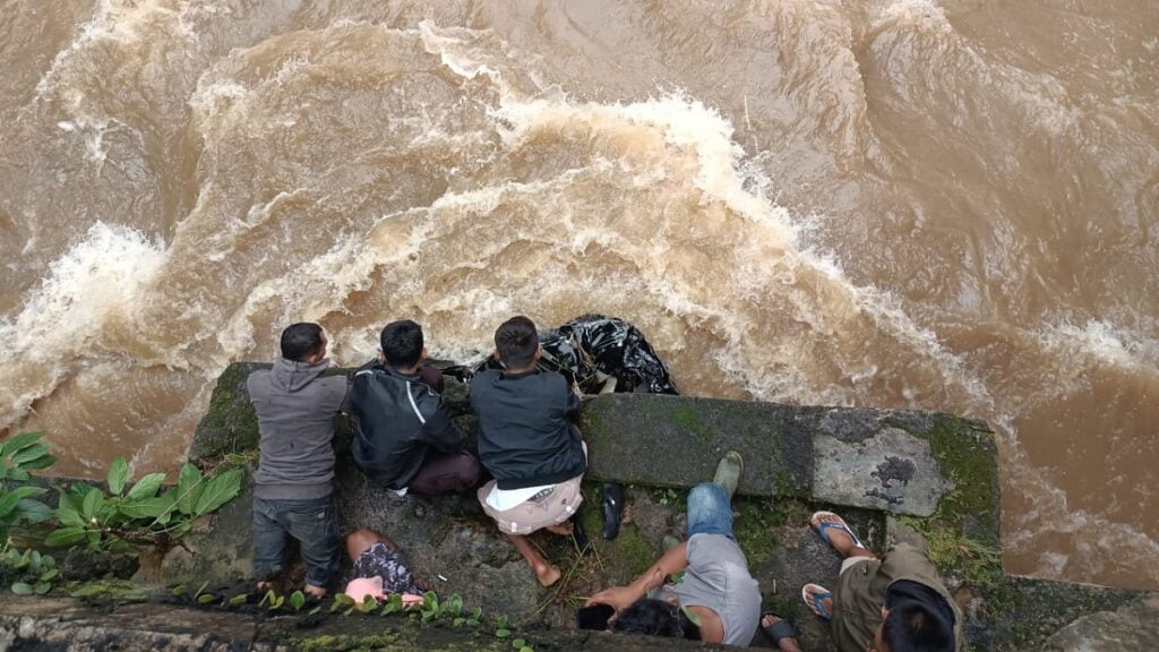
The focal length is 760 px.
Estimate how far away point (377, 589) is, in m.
3.416
